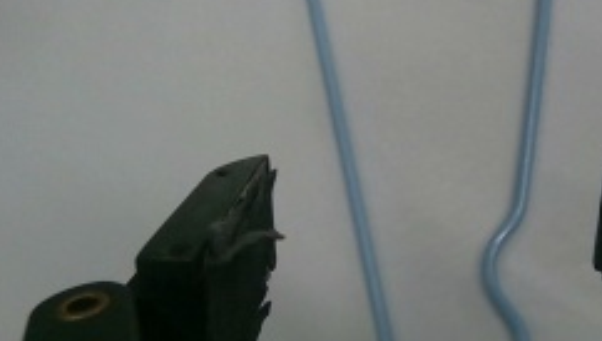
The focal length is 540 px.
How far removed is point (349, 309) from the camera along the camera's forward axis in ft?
0.561

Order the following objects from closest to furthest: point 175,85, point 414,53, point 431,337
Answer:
point 431,337
point 414,53
point 175,85

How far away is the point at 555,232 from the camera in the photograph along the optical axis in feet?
0.513

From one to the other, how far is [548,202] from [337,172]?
7.0cm

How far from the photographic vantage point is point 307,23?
20.3 cm

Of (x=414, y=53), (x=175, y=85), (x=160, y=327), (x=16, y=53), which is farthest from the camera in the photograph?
(x=16, y=53)

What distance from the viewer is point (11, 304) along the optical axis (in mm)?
209

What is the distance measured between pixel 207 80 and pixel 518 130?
115 mm

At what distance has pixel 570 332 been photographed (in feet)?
0.485

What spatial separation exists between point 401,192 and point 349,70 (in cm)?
4.9

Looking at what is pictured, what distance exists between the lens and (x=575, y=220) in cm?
15.5

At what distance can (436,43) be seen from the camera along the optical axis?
0.185 m

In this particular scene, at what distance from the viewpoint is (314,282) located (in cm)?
17.7

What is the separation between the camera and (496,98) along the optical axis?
0.173 metres

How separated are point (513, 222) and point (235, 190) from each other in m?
0.105

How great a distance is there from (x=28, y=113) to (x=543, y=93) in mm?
195

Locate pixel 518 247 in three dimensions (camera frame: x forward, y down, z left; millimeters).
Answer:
(159, 24, -67)

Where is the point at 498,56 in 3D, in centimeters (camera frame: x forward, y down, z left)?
(17.6, -3.9, -6.8)

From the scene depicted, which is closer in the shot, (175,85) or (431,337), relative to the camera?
(431,337)

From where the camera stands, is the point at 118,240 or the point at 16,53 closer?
the point at 118,240

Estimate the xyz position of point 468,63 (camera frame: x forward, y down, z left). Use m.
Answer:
(0.179, -0.037, -0.058)
